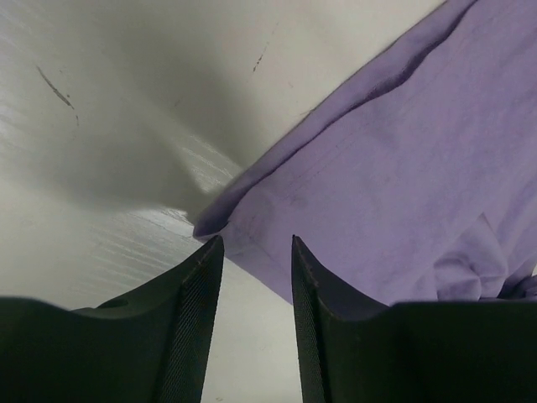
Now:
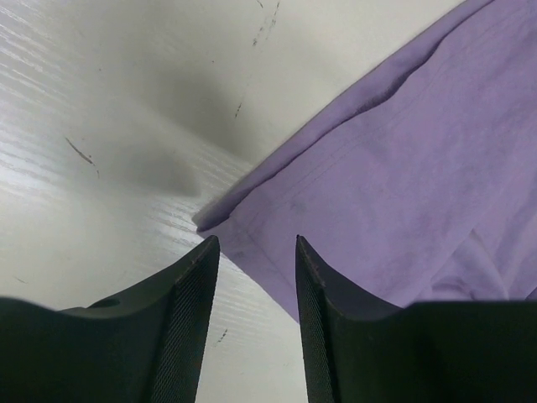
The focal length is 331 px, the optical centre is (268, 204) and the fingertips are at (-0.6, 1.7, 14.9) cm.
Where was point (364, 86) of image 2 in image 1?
[376, 68]
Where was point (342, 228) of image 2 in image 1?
[345, 220]
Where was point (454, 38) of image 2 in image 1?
[478, 9]
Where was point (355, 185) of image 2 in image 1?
[362, 174]
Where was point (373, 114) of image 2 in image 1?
[385, 100]
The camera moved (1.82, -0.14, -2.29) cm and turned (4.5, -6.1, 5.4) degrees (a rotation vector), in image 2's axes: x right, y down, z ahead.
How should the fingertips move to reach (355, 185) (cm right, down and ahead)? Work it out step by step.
Match in image 1: (362, 174)
Lens distortion: small
With the camera's turn undone = (362, 174) rotated by (-4.5, 6.1, -5.4) degrees = (399, 189)
Shift in x = 399 - 355 = 44 px
Pixels from centre = 399 - 268 = 131 px
Depth = (focal length · move right - pixels from centre · move ahead) / shift = (331 · 1.82 - 131 · (-2.29)) / 44 = (602.42 - (-299.99)) / 44 = 902.41 / 44 = 20.5 cm
Right of the camera = (x - centre x) · depth / focal length = (355 - 268) · 20.5 / 331 = 5.4 cm
Down from the camera = (y - centre y) · depth / focal length = (185 - 204) · 20.5 / 331 = -1.2 cm
From the fingertips = (right, down, depth) - fingertips = (5.4, -1.2, 20.5) - (-0.6, 1.7, 14.9) = (6.0, -2.9, 5.6) cm
Between the fingers? no
